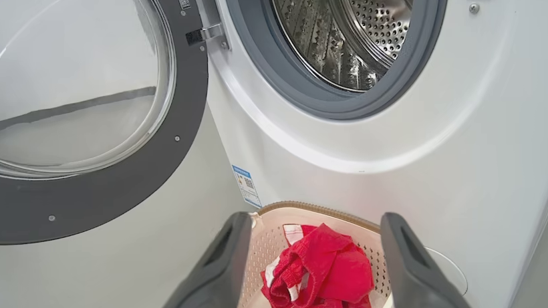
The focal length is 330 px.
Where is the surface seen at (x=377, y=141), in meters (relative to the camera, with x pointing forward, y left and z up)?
(0.486, -0.153, 0.018)

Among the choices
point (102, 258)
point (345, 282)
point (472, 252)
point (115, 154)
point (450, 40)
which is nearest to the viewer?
point (450, 40)

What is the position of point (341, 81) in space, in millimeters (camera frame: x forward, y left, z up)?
(653, -130, 138)

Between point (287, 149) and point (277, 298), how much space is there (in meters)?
0.270

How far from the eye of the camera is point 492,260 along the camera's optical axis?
40.5 cm

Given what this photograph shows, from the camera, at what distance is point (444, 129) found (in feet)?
1.287

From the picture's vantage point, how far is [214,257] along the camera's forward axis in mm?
90

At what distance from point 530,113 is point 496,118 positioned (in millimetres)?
31

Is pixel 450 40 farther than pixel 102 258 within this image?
No

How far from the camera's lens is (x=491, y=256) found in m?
0.403

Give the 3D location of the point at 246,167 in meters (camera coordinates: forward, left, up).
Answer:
(0.788, 0.066, -0.034)

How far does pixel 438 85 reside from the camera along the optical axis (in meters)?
0.382

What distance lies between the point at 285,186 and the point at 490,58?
453 mm

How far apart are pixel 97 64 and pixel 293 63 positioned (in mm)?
316

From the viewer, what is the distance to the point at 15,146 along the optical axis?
1.623ft

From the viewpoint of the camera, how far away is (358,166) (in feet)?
1.726

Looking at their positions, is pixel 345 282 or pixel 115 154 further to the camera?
pixel 115 154

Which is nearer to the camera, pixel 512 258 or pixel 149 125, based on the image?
pixel 512 258

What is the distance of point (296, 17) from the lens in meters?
0.701

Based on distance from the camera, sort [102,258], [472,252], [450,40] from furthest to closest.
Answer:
[102,258] > [472,252] > [450,40]

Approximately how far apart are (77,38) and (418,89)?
18.82 inches

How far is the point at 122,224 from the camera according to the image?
97.8cm

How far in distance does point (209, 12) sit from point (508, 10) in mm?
463
